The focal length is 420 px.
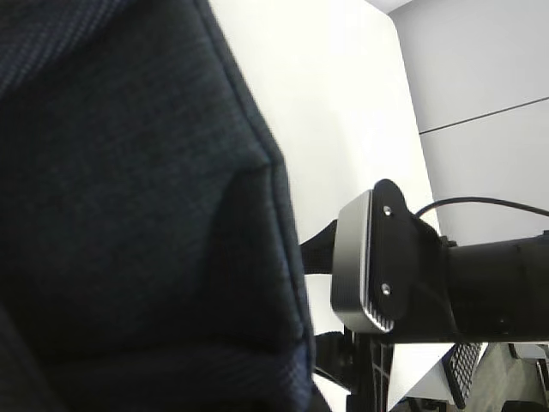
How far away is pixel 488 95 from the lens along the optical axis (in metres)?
0.726

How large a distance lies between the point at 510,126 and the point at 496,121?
2.4cm

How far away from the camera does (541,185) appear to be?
2.276 feet

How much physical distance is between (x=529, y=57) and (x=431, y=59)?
156 mm

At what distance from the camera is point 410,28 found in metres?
0.789

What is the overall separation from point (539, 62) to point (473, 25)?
0.123 meters

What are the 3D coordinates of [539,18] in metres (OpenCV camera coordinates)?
(0.417, -0.272, 0.666)

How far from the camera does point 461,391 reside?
947 millimetres

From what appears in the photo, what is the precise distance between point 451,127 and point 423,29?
18.6cm

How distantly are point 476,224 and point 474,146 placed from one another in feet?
0.454

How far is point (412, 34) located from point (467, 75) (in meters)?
0.130

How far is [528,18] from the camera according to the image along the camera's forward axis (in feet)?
2.216

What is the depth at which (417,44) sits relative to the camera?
785mm

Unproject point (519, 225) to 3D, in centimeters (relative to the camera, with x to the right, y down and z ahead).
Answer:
(41.4, 5.6, 71.9)

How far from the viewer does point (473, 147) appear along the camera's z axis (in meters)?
0.750

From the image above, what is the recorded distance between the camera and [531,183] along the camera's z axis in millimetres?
702

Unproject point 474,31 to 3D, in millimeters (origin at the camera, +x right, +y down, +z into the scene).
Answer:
(341, -273, 724)

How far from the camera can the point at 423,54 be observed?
781 millimetres
